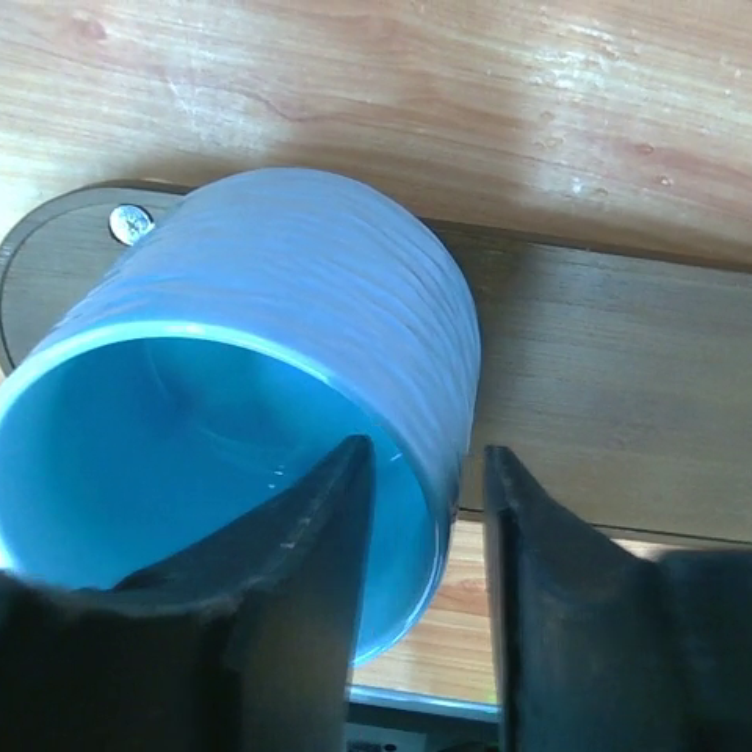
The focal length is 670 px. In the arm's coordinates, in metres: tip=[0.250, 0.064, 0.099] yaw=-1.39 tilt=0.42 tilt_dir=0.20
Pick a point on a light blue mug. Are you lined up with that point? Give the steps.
Light blue mug: pixel (271, 332)
Spot straight below the gripper: (425, 453)
Gap right in the picture: about -0.023 m
Gap up in the picture: about 0.039 m
Picture right, in the arm's axes = (cos(yaw), sin(yaw)) = (cos(-1.39), sin(-1.39)) = (0.180, -0.984)
Picture up, in the arm's axes = (-sin(yaw), cos(yaw)) = (0.984, 0.180)
Move = gap right * picture right + gap up * picture up = -0.023 * (0.180, -0.984) + 0.039 * (0.984, 0.180) = (0.034, 0.030) m
Target = tip + move = (0.250, 0.064) + (0.034, 0.030) = (0.284, 0.094) m
Length of the move = sqrt(0.034^2 + 0.030^2) = 0.045 m
Lined up (within 0.02 m)? 0.045 >= 0.02, so no
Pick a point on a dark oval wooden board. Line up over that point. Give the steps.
Dark oval wooden board: pixel (701, 411)
Spot straight below the gripper: (425, 453)
Gap right in the picture: about 0.085 m
Gap up in the picture: about -0.026 m (measured in the arm's xy plane; from this camera angle, the point appears above the landing spot)
Picture right, in the arm's axes = (cos(yaw), sin(yaw)) = (cos(-1.39), sin(-1.39)) = (0.180, -0.984)
Picture up, in the arm's axes = (-sin(yaw), cos(yaw)) = (0.984, 0.180)
Move = gap right * picture right + gap up * picture up = 0.085 * (0.180, -0.984) + (-0.026) * (0.984, 0.180) = (-0.010, -0.088) m
Target = tip + move = (0.250, 0.064) + (-0.010, -0.088) = (0.240, -0.024) m
Length of the move = sqrt((-0.010)^2 + (-0.088)^2) = 0.089 m
Lined up already (within 0.02 m)? 0.089 >= 0.02, so no
